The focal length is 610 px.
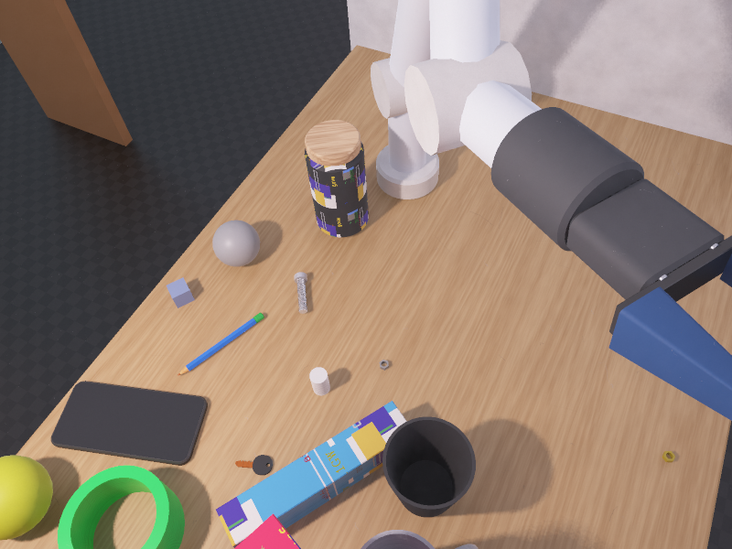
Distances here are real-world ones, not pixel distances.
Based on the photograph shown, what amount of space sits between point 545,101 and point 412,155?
0.902 ft

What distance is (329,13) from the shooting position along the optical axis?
269.2 cm

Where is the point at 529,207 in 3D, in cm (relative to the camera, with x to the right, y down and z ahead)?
(9.7, -4.0, 36.1)

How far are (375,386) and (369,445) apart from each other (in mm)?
91

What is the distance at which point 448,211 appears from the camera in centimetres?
79.1

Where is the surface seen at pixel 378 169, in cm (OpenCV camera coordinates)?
(1.6, -13.7, 79.7)

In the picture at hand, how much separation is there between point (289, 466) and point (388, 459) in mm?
96

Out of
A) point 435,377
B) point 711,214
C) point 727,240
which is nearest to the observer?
point 727,240

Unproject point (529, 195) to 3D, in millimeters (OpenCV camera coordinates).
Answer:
(96, -46, 357)

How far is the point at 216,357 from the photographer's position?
0.687m

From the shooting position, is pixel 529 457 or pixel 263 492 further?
pixel 529 457

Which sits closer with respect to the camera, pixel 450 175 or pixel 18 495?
pixel 18 495

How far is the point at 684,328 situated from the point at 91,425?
1.898 ft

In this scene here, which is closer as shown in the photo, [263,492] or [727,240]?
[727,240]

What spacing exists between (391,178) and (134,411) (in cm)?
40.9

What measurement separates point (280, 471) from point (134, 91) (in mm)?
2260

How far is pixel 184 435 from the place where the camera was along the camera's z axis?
24.68 inches

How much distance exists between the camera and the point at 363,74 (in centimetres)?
96.1

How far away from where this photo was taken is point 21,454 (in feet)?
2.077

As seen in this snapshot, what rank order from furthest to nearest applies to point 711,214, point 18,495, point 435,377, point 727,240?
point 711,214 > point 435,377 > point 18,495 > point 727,240

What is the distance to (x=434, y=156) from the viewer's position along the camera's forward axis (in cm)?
80.1

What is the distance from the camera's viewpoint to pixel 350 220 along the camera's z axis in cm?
74.6

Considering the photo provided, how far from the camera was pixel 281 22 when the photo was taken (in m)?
2.671
